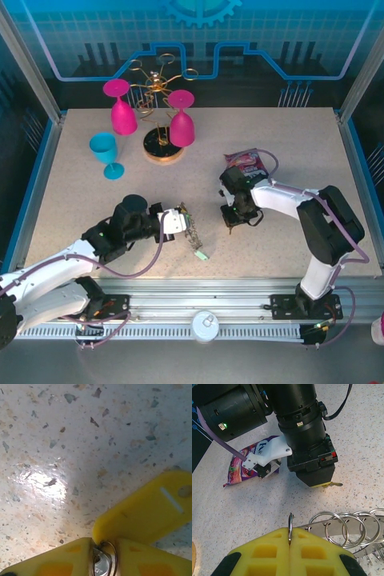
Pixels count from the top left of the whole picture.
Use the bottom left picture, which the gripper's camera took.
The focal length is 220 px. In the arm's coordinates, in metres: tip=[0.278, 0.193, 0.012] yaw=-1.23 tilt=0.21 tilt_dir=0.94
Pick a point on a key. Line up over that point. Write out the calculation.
Key: at (99, 571)
Going straight down, the gripper lands at: (104, 549)
Offset right in the picture ≈ -0.002 m
Offset up in the picture ≈ -0.012 m
Picture right, in the arm's axes = (cos(yaw), sin(yaw)) = (cos(-1.23), sin(-1.23)) = (0.334, -0.942)
Picture up, in the arm's axes = (-sin(yaw), cos(yaw)) = (0.942, 0.334)
Move = offset right × picture right + offset up × picture up = -0.002 × (0.334, -0.942) + (-0.012) × (0.942, 0.334) = (-0.012, -0.002) m
New position = tip + move = (0.278, 0.193) + (-0.012, -0.002) = (0.266, 0.191) m
Length of the move = √((-0.012)² + (-0.002)²) = 0.012 m
Lined up already (within 0.02 m)? 0.012 < 0.02, so yes
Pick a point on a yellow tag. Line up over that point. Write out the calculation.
Yellow tag: at (151, 510)
Going straight down, the gripper lands at: (104, 549)
Offset right in the picture ≈ 0.018 m
Offset up in the picture ≈ 0.019 m
Picture right, in the arm's axes = (cos(yaw), sin(yaw)) = (cos(-1.23), sin(-1.23)) = (0.334, -0.942)
Picture up, in the arm's axes = (-sin(yaw), cos(yaw)) = (0.942, 0.334)
Move = offset right × picture right + offset up × picture up = 0.018 × (0.334, -0.942) + 0.019 × (0.942, 0.334) = (0.024, -0.011) m
New position = tip + move = (0.278, 0.193) + (0.024, -0.011) = (0.302, 0.182) m
Length of the move = √(0.024² + (-0.011)²) = 0.026 m
Lined up already (within 0.02 m)? 0.026 ≥ 0.02, so no
